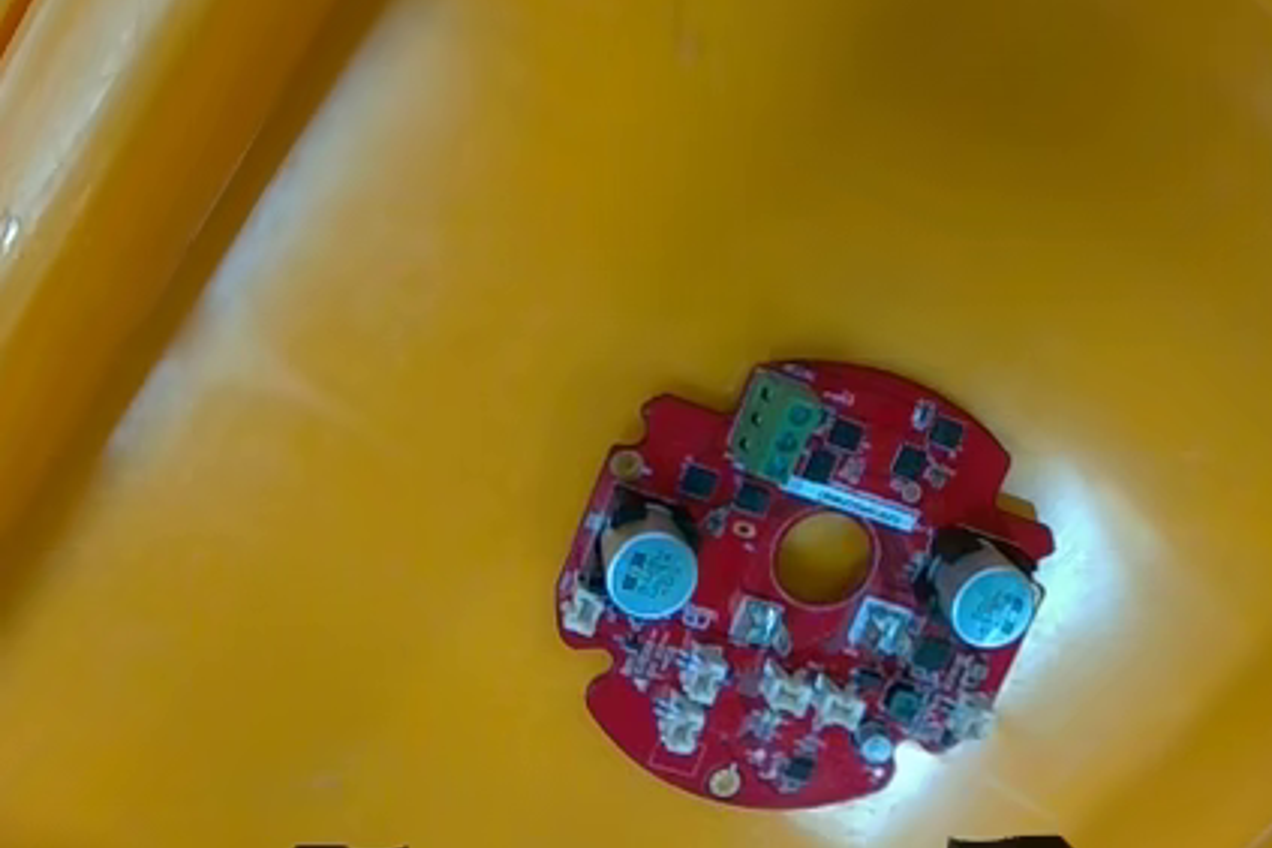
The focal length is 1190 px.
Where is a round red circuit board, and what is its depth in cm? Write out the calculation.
Location: (804, 584)
Endpoints: (714, 798), (884, 374)
Span in the image = √((884 - 714)² + (798 - 374)²) = 457 px
Actual span ≈ 9.0 cm
Depth = focal length × actual span / span in the image = 1190 × 9.0 / 457 = 23.4 cm
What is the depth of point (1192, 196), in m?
0.210
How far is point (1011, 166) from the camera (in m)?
0.205
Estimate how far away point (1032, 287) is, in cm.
21.4
